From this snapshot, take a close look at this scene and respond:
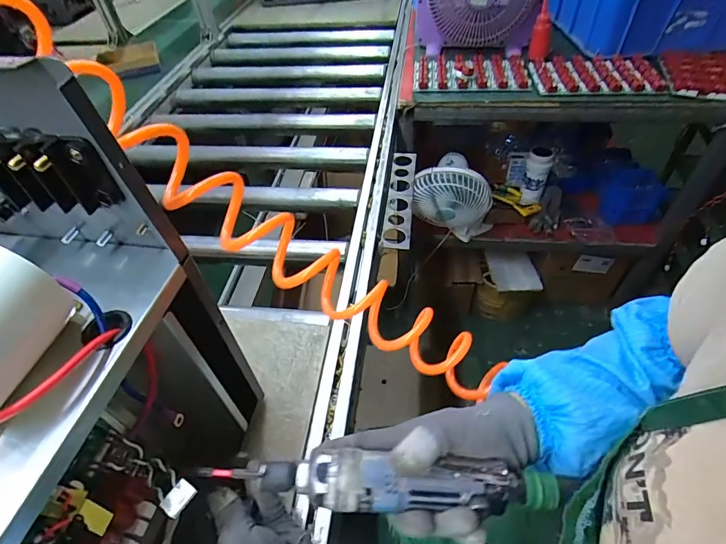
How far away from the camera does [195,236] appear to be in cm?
71.4

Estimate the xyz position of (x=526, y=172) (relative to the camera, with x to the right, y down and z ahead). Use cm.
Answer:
(47.2, -28.9, 118.5)

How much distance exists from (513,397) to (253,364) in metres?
0.32

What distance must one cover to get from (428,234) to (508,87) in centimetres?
44.0

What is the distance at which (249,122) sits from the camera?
0.99 meters

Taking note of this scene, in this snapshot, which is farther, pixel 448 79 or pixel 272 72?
pixel 272 72

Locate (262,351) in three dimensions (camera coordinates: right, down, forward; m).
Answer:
(-0.132, 0.104, 0.536)

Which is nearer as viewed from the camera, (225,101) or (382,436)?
(382,436)

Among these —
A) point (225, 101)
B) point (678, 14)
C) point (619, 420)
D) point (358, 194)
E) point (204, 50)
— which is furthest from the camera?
point (204, 50)

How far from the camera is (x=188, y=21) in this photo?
4.749 feet

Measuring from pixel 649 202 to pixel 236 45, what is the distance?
133.1 centimetres

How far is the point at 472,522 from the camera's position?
0.924 ft

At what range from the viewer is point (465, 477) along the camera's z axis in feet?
0.97

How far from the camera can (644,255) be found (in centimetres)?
117.4

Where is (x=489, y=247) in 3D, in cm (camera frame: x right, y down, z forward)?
(37.6, -7.3, 121.5)

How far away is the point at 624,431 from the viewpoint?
0.31 metres

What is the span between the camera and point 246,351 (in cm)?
53.2

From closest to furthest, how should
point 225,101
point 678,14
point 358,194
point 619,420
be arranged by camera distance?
point 619,420 → point 358,194 → point 678,14 → point 225,101

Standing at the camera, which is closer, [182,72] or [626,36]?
[626,36]

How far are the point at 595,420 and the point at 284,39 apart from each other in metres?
1.41

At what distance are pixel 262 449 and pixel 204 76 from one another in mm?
1148

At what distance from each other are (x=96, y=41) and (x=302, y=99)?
2.525 ft

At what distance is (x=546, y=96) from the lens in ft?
2.87
